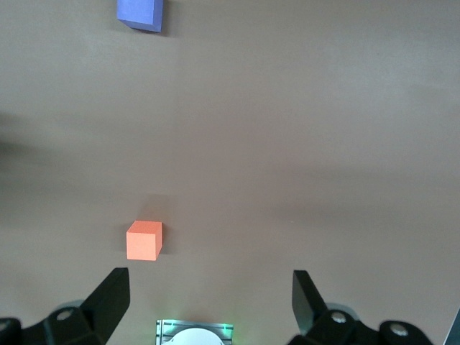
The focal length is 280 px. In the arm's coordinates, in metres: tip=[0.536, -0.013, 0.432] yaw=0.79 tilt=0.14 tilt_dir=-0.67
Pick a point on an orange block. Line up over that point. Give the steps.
Orange block: at (144, 241)
Where the gripper would land: (221, 150)
Error right in the image ≈ -0.161 m
Error up in the image ≈ -0.177 m
Image right, in the arm's axes = (cos(yaw), sin(yaw)) = (cos(0.79), sin(0.79)) = (0.704, 0.710)
Image up, in the arm's axes = (-sin(yaw), cos(yaw)) = (-0.710, 0.704)
Move = error right · image right + error up · image up = -0.161 · (0.704, 0.710) + (-0.177) · (-0.710, 0.704) = (0.012, -0.239) m
Target = tip + move = (0.536, -0.013) + (0.012, -0.239) = (0.548, -0.252) m
Length of the move = √(0.012² + (-0.239)²) = 0.239 m
Lined up already (within 0.02 m)? 0.239 ≥ 0.02, so no
